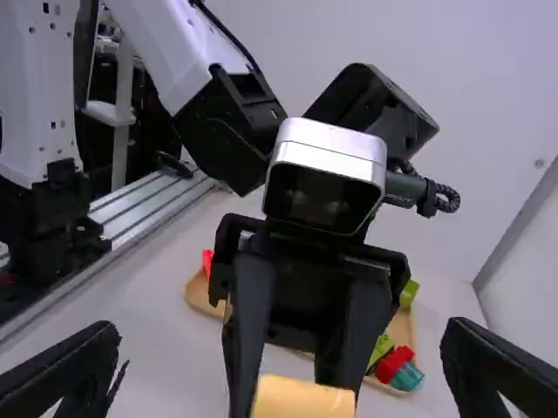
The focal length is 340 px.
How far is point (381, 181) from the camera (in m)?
0.121
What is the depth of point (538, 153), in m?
0.672
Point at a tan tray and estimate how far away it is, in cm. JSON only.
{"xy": [399, 328], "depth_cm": 60.7}
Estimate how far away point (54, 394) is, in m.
0.070
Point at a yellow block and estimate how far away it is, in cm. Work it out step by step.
Position in the image: (282, 396)
Edges: (255, 396), (354, 396)
Size in pixels = 354 - 255 = 99 px
Physical size ≈ 3.3 cm
Depth = focal length · physical size / size in pixels = 340 · 3.3 / 99 = 11.3 cm
